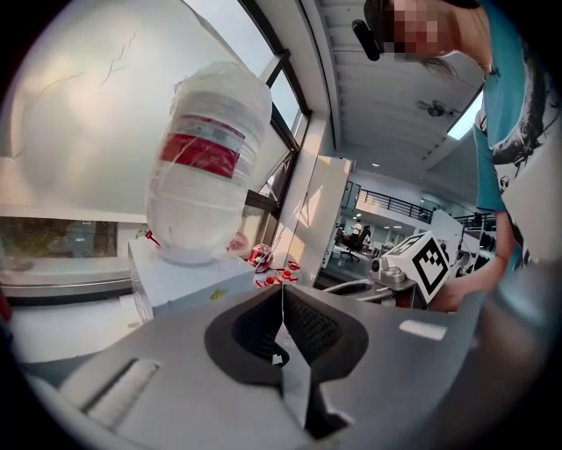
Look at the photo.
<question>I'm trying to tell which is farther from the camera, point <192, 196> or point <277, 136>.</question>
<answer>Point <277, 136></answer>
<question>Please determine how far apart point <277, 136> and point <392, 272> are.</question>
<answer>Approx. 150.2 cm</answer>
<question>How far is point <210, 276> from me, looking through this camera?</question>
<answer>Approx. 26.6 cm</answer>
<question>which is nearer, point <392, 141> or point <287, 137></question>
<answer>Point <287, 137></answer>
